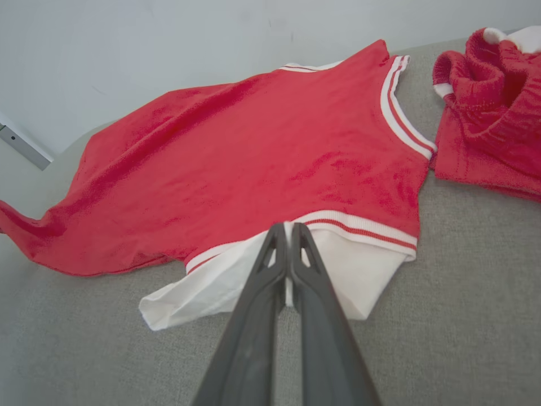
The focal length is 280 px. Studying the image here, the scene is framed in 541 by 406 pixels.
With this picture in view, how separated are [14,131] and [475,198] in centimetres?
136.1

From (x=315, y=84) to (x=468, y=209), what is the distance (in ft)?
0.684

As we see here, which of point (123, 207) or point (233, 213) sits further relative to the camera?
point (123, 207)

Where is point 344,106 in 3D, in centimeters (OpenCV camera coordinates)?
(6.6, -8.7, 24.3)

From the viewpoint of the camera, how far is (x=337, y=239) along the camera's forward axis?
5.87 inches

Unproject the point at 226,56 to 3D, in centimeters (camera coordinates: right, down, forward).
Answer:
(-9.0, -30.5, 58.0)

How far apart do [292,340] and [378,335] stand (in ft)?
0.155

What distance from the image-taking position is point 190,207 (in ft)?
0.818

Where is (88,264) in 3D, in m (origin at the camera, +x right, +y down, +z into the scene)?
(-0.166, 0.056, 0.266)

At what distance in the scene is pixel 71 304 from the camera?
253 mm

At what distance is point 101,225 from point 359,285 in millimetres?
268

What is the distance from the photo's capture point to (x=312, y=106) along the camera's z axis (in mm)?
268

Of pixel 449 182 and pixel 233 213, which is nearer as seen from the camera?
pixel 449 182

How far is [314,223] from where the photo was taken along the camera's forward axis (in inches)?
6.15

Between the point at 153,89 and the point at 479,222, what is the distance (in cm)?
75.4

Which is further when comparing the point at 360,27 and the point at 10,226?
the point at 360,27

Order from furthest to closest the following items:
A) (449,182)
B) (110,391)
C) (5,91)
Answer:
(5,91) > (110,391) > (449,182)

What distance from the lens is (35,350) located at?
9.60 inches

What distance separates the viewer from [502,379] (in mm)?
107

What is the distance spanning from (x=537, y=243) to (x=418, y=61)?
0.235 m

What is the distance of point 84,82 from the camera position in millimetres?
761

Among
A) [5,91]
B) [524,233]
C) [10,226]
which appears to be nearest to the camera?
[524,233]

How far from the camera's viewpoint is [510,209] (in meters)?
0.143
